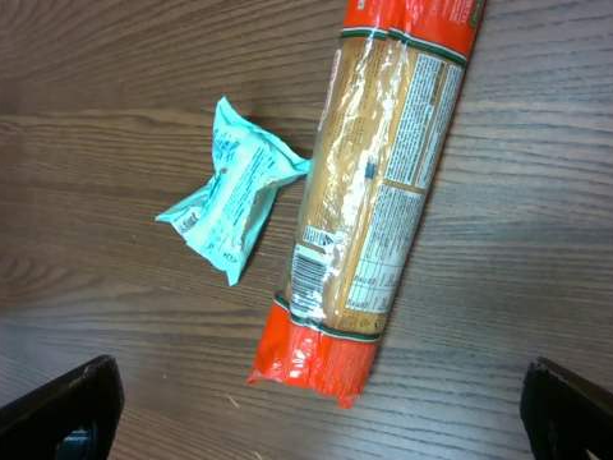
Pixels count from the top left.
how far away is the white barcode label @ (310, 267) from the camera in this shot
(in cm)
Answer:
26.2cm
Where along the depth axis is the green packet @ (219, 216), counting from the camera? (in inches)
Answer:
12.2in
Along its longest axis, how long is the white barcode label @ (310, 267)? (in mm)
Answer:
43mm
